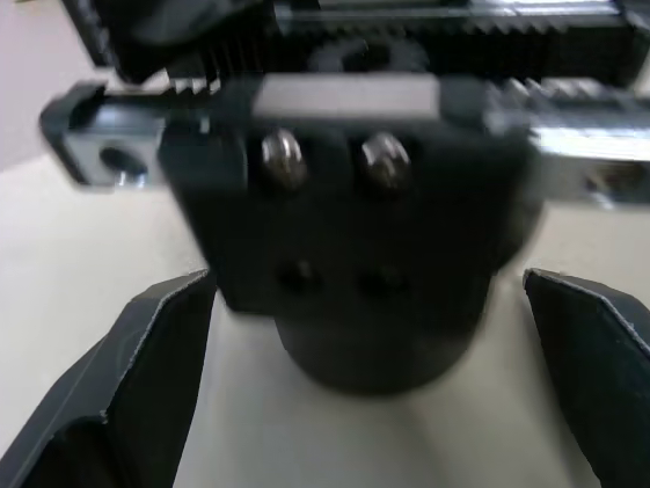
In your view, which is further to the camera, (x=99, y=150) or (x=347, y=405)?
(x=347, y=405)

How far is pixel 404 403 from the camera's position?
3.66 inches

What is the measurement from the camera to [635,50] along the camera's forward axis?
0.064 m

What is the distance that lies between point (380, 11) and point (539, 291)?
2.42 inches

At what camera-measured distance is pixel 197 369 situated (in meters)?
0.084

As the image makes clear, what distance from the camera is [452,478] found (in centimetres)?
8.2

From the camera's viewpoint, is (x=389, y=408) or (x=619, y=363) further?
(x=389, y=408)

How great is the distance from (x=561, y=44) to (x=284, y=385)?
0.082m

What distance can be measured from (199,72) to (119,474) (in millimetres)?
59

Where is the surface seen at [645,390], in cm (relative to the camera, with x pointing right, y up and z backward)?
(4.5, -2.0, -6.1)

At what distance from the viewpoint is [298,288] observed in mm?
62

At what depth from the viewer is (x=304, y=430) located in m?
0.092

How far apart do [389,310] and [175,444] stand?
42mm

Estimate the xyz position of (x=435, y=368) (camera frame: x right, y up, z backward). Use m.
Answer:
(0.021, -0.024, -0.086)

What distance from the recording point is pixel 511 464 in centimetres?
8.2

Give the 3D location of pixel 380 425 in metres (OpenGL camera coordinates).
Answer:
(0.011, -0.037, -0.091)

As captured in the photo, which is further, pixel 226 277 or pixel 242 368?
pixel 242 368

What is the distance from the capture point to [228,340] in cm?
10.9

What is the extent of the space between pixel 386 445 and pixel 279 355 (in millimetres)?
32

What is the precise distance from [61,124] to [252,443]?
0.067m

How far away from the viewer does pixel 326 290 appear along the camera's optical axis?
61mm
